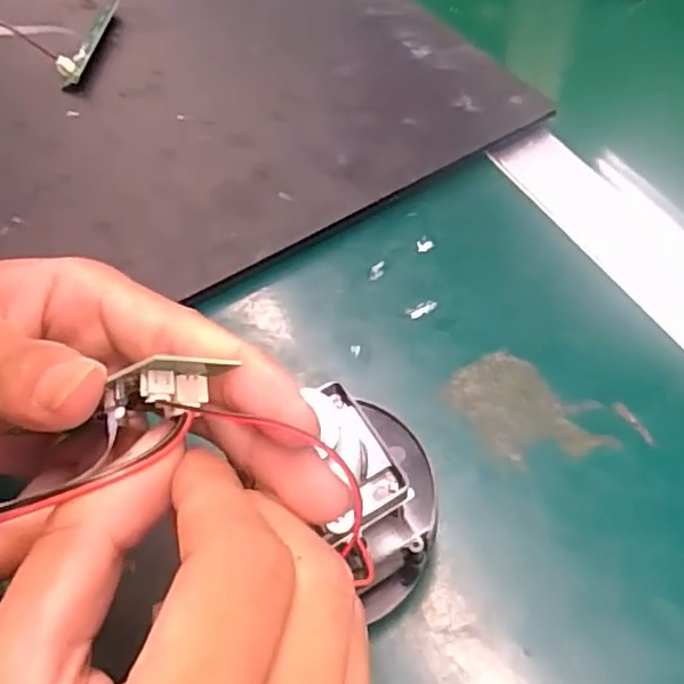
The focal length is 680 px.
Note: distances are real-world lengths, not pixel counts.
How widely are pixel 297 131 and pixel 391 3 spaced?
0.127 m

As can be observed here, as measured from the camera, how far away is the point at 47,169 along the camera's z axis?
373 millimetres

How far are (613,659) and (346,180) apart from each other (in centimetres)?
23.9

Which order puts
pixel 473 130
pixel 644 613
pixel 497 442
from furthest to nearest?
pixel 473 130, pixel 497 442, pixel 644 613

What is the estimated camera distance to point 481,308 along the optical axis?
30.7 cm

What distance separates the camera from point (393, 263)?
324mm

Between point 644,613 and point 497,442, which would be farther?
point 497,442

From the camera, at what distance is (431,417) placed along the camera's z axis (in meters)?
0.276

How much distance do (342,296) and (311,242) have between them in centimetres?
3.3

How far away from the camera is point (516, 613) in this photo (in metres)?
0.232

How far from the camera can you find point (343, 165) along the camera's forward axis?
0.351 m

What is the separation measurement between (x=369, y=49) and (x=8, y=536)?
0.341m

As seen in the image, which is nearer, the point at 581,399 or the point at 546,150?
the point at 581,399

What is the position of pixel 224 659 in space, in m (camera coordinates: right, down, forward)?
(-0.018, 0.050, 0.112)

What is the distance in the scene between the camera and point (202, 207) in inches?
13.57

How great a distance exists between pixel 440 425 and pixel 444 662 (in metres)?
0.087

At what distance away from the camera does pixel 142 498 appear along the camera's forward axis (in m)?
0.151

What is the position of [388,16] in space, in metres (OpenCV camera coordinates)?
(0.030, -0.205, 0.417)

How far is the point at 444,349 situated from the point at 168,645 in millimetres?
200

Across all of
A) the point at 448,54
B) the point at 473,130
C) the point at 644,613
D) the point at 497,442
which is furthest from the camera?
the point at 448,54

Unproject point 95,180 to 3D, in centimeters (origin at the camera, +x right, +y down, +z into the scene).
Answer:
(-12.8, -8.5, 36.4)

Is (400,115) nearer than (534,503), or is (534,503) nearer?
(534,503)

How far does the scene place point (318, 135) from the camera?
36.3 centimetres
